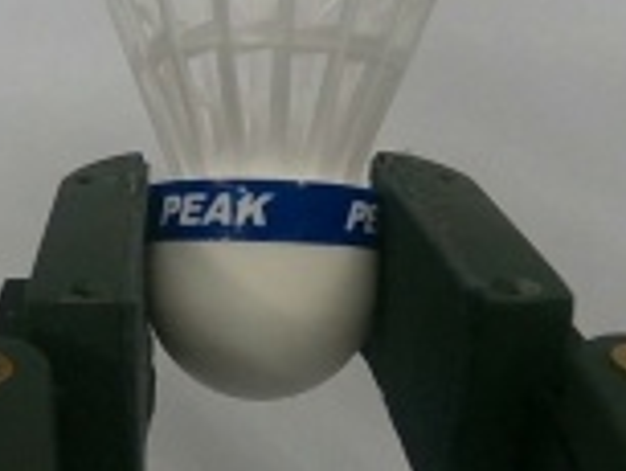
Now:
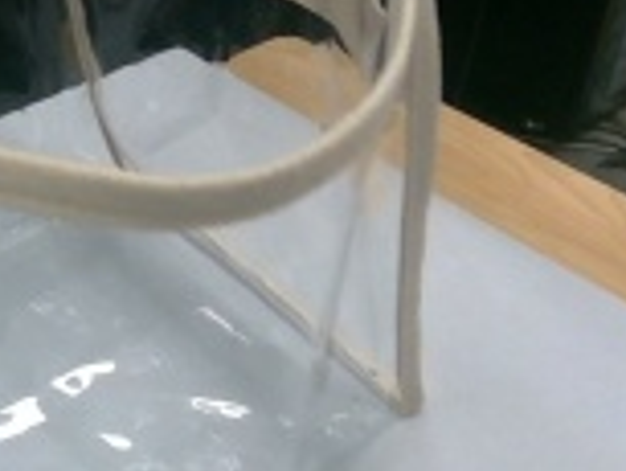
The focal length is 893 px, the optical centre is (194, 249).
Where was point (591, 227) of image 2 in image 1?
out of view
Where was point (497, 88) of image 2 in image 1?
out of view
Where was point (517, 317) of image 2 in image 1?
out of view
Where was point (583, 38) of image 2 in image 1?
out of view
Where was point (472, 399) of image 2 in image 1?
out of view
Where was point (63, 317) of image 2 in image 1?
out of view
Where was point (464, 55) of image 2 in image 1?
out of view
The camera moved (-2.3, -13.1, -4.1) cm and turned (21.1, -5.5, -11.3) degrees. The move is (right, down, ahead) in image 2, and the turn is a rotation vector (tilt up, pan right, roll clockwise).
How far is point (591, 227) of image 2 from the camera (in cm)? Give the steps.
In image 1: out of view, so can't triangulate
Depth ≈ 47.5 cm
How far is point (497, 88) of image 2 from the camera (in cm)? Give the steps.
In image 1: out of view, so can't triangulate
Depth ≈ 153.5 cm
